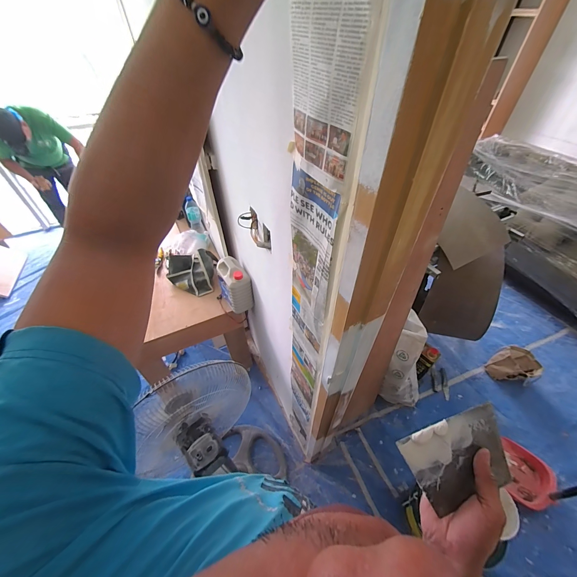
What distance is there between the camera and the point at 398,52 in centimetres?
23.2

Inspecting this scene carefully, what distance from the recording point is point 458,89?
0.258m

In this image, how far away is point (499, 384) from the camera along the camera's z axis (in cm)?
166.9

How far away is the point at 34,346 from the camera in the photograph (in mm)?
189

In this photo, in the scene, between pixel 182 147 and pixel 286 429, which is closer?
pixel 182 147

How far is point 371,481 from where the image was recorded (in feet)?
4.382

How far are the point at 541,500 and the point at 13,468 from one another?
197.1 centimetres

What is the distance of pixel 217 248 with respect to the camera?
5.431 feet

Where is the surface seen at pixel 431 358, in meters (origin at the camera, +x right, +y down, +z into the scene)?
(0.848, 0.412, 1.569)

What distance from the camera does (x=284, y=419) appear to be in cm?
153.4

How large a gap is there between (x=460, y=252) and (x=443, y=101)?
1.140 m

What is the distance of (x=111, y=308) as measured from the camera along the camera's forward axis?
0.784 ft

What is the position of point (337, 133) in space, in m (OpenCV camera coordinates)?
(0.061, -0.195, 0.333)

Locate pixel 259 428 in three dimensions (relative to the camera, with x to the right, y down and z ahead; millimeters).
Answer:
(-159, 780, 1482)

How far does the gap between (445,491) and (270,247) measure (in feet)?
2.010

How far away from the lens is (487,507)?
307 millimetres

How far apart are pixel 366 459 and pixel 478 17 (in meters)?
1.640

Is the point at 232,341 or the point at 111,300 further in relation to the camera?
the point at 232,341

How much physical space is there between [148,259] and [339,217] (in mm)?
261

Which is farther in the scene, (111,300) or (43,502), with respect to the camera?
(111,300)

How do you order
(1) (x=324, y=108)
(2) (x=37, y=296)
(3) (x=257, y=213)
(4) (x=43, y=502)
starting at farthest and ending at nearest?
(3) (x=257, y=213) > (1) (x=324, y=108) > (2) (x=37, y=296) > (4) (x=43, y=502)

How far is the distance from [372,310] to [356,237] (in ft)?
0.600

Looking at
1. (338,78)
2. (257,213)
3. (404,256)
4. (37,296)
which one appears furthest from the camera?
(257,213)
